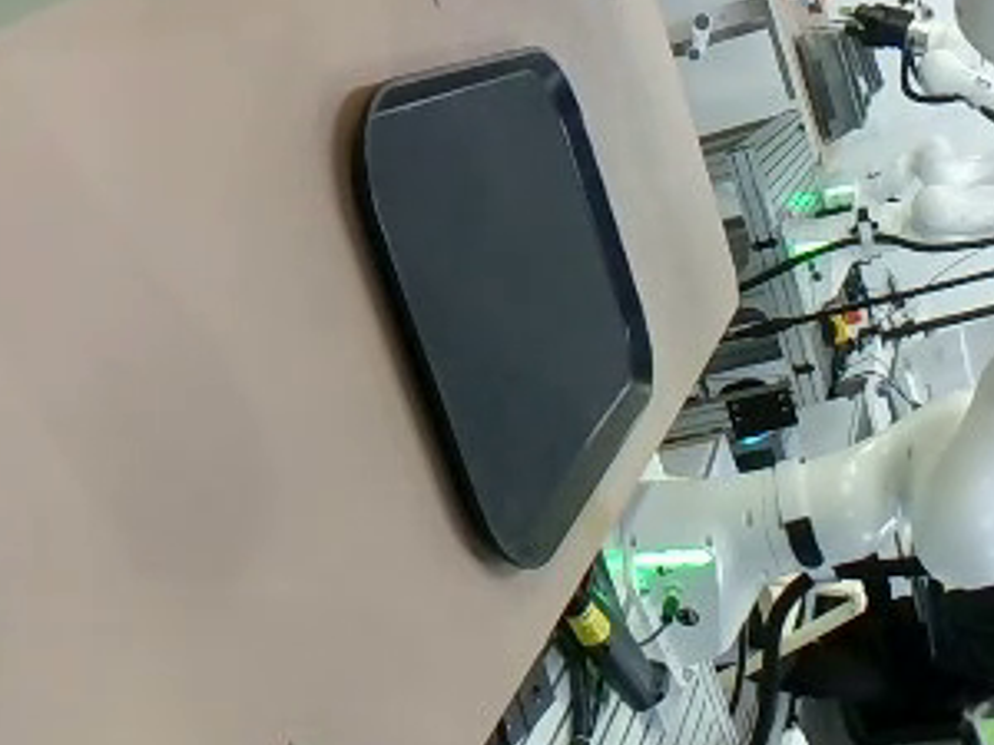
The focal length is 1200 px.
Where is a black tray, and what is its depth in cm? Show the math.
Position in the image: (482, 190)
Edge pixels: (440, 70), (580, 505)
Apparent span = √((580 - 440)² + (505 - 70)²) = 457 px
Real span ≈ 26.5 cm
Distance = focal length · real span / apparent span = 1200 · 26.5 / 457 = 69.6 cm
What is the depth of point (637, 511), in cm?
119.7
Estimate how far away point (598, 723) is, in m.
1.017
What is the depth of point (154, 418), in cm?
38.5
